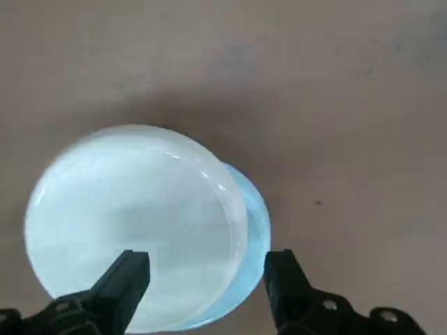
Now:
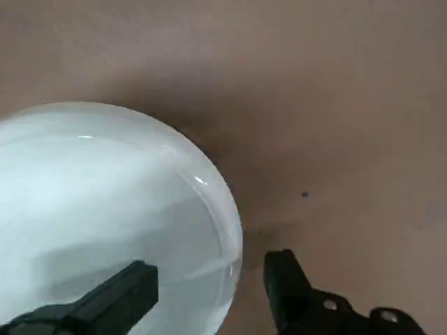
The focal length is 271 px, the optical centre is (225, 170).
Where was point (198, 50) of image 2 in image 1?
[258, 104]
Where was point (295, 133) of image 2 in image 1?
[315, 160]
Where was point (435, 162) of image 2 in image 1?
[410, 186]
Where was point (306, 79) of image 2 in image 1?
[325, 126]
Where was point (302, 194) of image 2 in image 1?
[315, 202]
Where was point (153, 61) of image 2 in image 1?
[229, 109]
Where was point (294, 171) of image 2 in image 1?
[312, 186]
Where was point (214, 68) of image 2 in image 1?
[267, 116]
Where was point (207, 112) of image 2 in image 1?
[259, 143]
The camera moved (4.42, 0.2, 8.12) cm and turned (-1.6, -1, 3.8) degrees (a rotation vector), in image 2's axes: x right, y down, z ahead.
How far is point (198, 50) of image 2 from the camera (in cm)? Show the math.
In image 1: (258, 104)
Lens distortion: small
Corrected for the turn = (258, 104) rotated by (1.6, 1, -3.8) degrees = (258, 94)
Disparity in x = 258 - 198 = 60 px
Pixels from centre = 258 - 225 = 33 px
Depth = (focal length * move right - pixels from centre * move ahead) / disparity = (271 * 4.42 - 33 * 8.12) / 60 = (1197.82 - 267.96) / 60 = 929.86 / 60 = 15.5 cm
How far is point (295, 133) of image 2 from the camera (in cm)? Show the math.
In image 1: (315, 160)
Lens distortion: small
Corrected for the turn = (315, 160) rotated by (1.6, 1, -3.8) degrees = (319, 146)
Disparity in x = 319 - 295 = 24 px
Pixels from centre = 319 - 225 = 94 px
Depth = (focal length * move right - pixels from centre * move ahead) / disparity = (271 * 4.42 - 94 * 8.12) / 24 = (1197.82 - 763.28) / 24 = 434.54 / 24 = 18.1 cm
